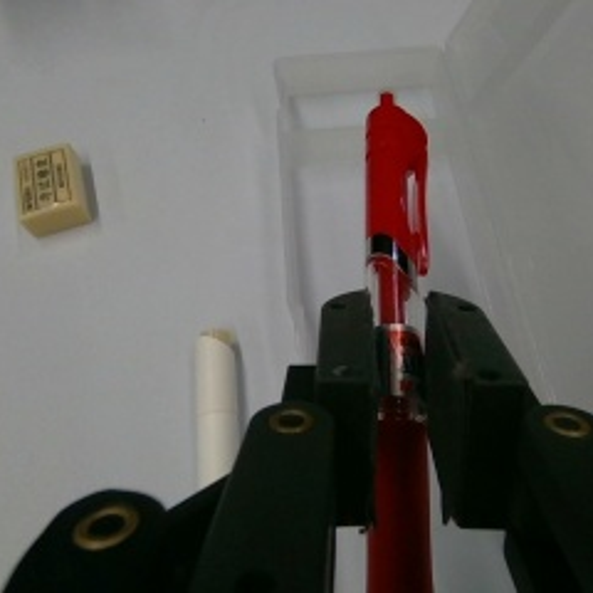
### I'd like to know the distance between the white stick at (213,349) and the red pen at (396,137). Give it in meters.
0.092

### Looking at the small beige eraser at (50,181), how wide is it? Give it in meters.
0.023

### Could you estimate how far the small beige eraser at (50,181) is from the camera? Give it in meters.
0.205

